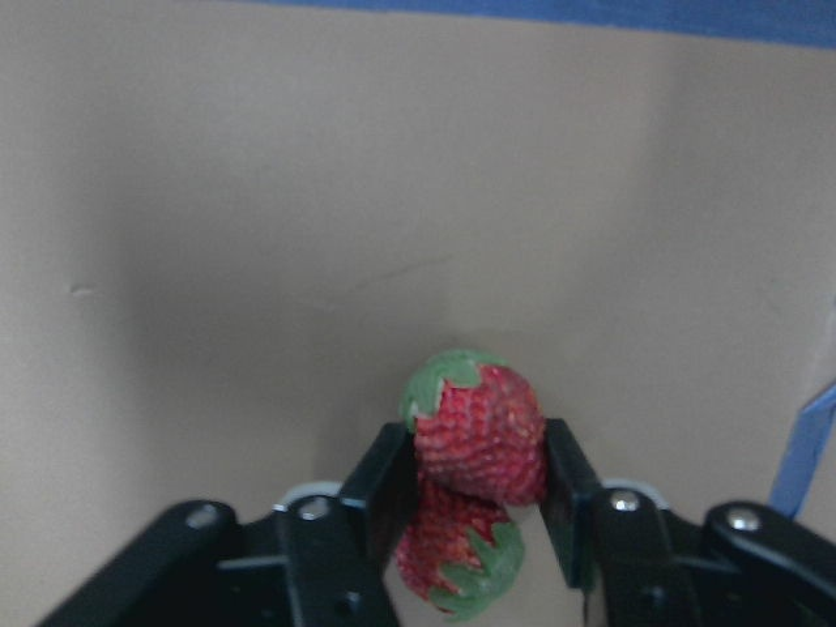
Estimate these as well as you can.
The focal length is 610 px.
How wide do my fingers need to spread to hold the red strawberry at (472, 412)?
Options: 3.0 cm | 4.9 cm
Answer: 3.0 cm
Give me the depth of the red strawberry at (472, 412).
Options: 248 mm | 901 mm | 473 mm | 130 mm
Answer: 130 mm
